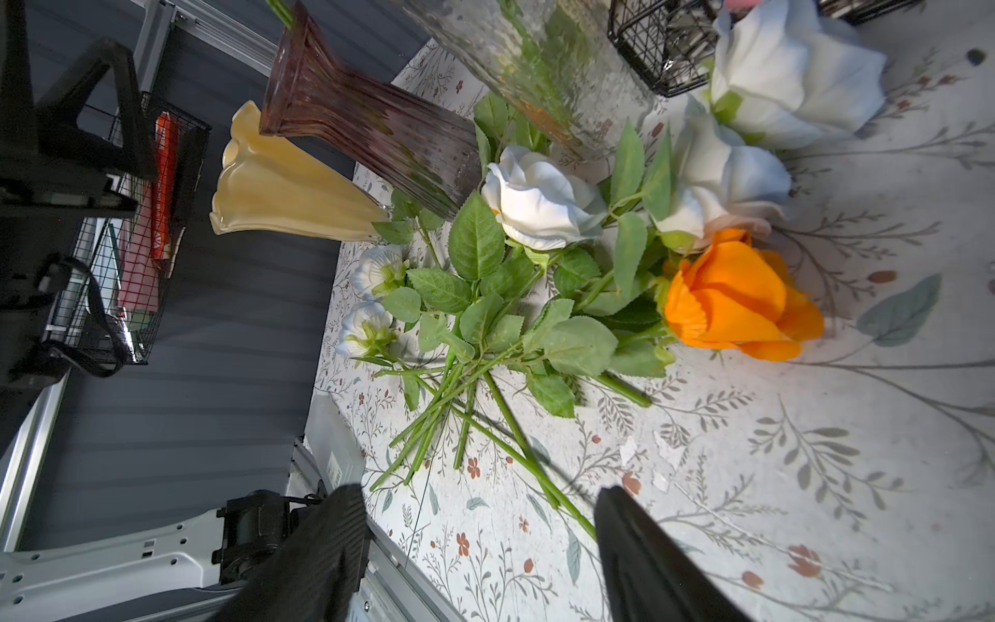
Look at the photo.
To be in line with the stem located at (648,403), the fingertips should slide 4.1 in right.
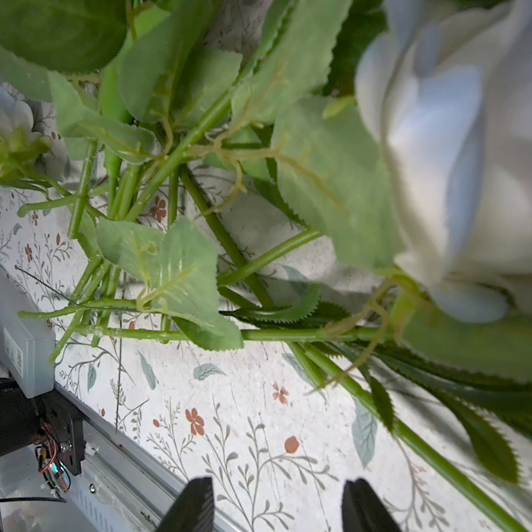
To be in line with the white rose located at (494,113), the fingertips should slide 1.4 in right.
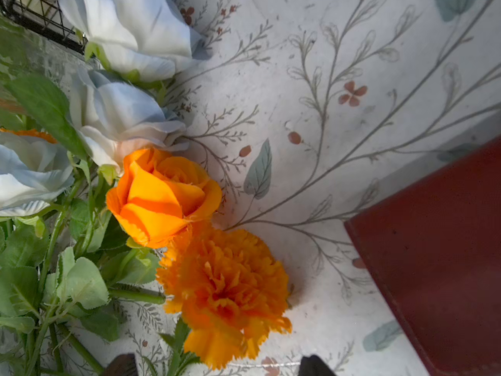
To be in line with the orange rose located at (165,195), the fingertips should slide 1.2 in left.
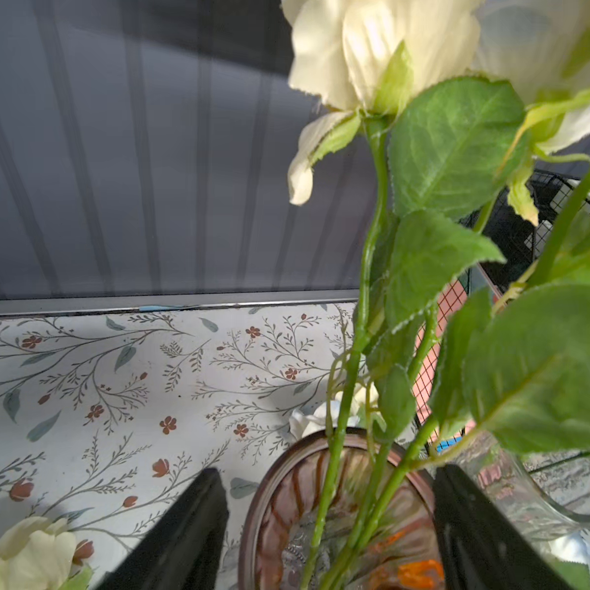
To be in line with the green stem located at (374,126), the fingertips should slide 0.7 in right.
